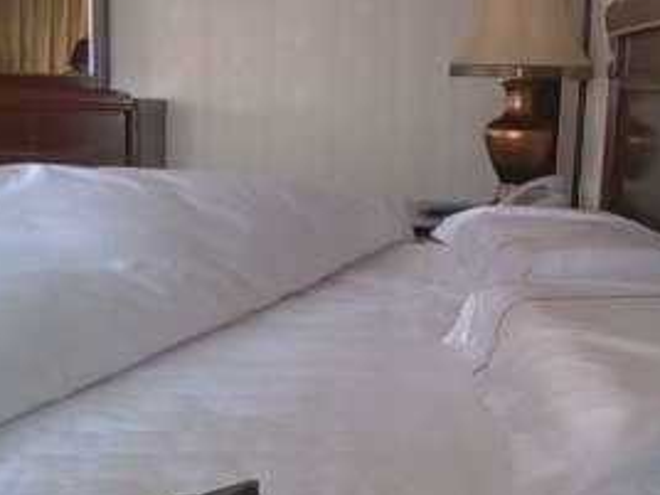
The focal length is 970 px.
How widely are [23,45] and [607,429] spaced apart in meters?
3.914

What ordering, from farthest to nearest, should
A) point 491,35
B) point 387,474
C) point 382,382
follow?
1. point 491,35
2. point 382,382
3. point 387,474

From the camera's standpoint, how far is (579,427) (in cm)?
83.0

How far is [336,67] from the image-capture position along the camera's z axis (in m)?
4.250

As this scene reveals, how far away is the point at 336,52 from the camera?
424.1cm

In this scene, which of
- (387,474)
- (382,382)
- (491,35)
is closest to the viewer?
(387,474)

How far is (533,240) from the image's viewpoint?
1787 millimetres

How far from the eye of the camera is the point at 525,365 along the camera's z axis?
1.081 m

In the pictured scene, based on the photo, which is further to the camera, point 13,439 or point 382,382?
point 382,382

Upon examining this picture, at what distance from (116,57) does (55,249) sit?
3.218 metres

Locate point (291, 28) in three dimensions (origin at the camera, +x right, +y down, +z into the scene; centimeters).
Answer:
(-15.4, -94.3, 423.3)

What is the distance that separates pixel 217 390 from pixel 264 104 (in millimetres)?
3200

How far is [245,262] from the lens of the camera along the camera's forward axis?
1525 millimetres

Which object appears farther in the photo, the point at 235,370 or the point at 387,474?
the point at 235,370

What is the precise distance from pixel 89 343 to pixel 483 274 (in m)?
0.888

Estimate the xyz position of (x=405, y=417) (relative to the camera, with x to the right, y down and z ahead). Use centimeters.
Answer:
(8.7, 19.4, 109.0)

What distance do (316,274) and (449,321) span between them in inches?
13.19

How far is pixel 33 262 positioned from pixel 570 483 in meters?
0.696

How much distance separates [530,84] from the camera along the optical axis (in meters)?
2.926

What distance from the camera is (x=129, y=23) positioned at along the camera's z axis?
13.974ft

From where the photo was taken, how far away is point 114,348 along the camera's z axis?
47.85 inches

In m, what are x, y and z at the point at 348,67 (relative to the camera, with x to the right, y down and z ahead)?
(0.089, -0.781, 4.248)
